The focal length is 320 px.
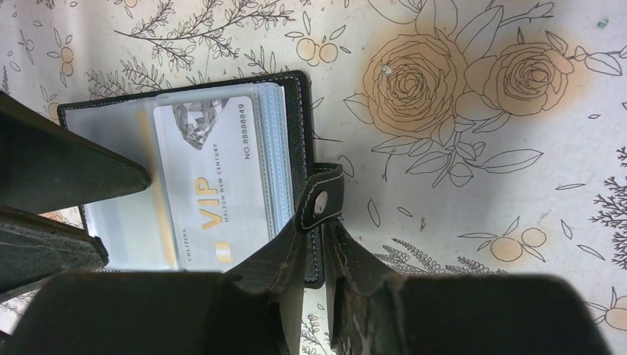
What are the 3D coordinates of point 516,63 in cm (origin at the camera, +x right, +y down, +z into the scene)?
(7.4, -4.3, 11.7)

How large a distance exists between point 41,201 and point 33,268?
6.8cm

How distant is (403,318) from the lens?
0.032 meters

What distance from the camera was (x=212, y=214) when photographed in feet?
0.520

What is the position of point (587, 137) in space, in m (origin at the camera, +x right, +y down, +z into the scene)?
(0.098, -0.016, 0.114)

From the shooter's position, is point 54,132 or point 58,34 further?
point 58,34

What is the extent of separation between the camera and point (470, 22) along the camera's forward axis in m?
0.119

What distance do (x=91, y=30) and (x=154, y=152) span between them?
81 mm

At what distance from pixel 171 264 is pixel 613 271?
7.93 inches

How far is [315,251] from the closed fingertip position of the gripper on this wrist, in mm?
16

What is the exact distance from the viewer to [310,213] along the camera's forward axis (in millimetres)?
127

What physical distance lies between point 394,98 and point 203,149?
9.1 centimetres

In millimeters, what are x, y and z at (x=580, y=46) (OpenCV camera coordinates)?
(92, -47, 110)

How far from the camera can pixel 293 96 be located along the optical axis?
5.60 inches

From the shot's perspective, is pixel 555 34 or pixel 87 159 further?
pixel 87 159

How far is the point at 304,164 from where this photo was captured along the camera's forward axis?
0.475 feet

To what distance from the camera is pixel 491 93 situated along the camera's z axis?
121 millimetres

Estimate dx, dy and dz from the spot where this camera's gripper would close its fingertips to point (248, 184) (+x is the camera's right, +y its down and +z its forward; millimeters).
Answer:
(-31, -17, 1)

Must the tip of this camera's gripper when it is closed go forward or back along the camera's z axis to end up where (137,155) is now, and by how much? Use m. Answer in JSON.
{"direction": "forward", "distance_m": 0.024}

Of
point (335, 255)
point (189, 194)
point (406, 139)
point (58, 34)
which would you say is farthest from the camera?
point (58, 34)

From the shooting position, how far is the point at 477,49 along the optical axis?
12.0 cm

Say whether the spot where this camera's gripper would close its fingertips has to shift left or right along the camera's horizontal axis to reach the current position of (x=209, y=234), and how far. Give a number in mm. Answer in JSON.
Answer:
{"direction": "left", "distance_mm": 53}

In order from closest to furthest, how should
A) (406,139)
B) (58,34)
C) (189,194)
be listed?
(406,139), (189,194), (58,34)

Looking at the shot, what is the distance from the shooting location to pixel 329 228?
123 mm

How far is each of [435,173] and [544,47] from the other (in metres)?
0.058

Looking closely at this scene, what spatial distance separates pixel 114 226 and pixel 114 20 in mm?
115

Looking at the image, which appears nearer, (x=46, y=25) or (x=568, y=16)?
(x=568, y=16)
